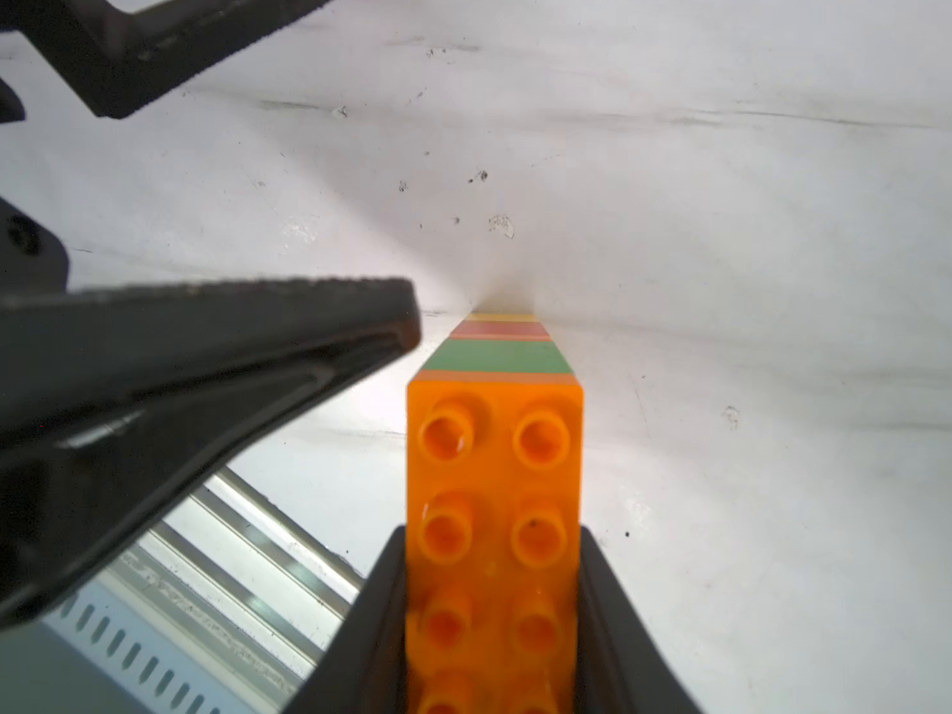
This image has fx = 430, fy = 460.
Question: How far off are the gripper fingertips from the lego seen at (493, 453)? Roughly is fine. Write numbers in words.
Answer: Three centimetres.

